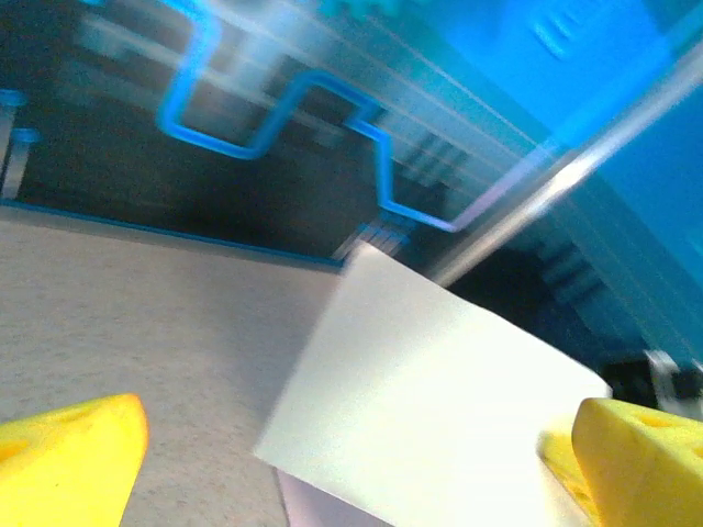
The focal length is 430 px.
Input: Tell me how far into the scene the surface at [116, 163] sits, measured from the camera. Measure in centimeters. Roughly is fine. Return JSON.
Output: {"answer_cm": 50}
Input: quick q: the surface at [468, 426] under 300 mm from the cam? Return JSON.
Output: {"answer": true}
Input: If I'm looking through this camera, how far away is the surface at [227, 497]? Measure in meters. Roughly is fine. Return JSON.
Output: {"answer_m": 0.43}
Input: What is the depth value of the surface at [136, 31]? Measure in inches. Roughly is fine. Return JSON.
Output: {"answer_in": 16}
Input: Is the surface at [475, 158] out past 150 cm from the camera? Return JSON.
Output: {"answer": false}
